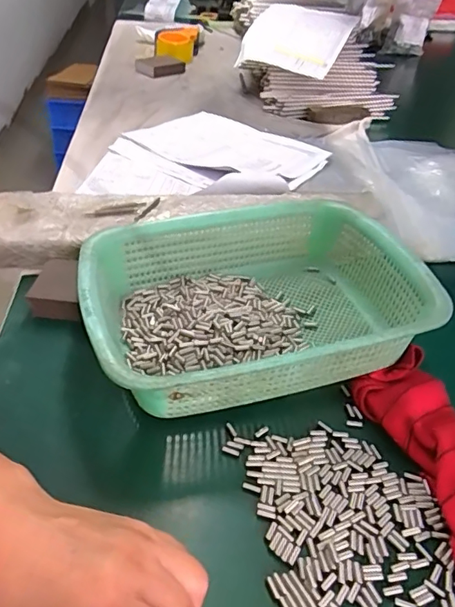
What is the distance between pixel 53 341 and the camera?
0.479 meters

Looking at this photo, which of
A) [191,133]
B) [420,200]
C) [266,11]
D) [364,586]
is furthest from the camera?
[266,11]

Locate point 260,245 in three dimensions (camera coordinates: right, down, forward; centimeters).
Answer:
(3.6, -6.4, 56.0)

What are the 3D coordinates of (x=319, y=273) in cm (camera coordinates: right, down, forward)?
(10.2, -3.3, 56.6)

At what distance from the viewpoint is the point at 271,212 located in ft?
1.817

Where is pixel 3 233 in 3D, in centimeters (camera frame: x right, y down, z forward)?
(-23.5, -7.3, 52.9)

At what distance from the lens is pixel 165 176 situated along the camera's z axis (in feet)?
2.506

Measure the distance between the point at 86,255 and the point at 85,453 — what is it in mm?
175

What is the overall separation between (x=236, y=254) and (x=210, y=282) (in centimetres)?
4.6

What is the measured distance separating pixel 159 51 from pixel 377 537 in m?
1.205

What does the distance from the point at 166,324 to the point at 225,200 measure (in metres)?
0.238

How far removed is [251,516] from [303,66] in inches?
36.37

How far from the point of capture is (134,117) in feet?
3.071

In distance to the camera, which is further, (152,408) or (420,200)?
(420,200)

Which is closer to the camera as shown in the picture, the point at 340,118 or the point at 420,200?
the point at 420,200

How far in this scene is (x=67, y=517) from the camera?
10.75 inches

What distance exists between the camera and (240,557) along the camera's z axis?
0.337 meters

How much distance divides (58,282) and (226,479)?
0.282m

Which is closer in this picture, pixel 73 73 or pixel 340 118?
pixel 340 118

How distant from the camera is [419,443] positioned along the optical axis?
399mm

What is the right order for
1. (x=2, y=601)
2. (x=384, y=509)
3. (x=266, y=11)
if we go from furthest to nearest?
(x=266, y=11), (x=384, y=509), (x=2, y=601)

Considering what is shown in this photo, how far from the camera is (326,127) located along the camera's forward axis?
964mm

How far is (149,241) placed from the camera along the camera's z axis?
1.683ft
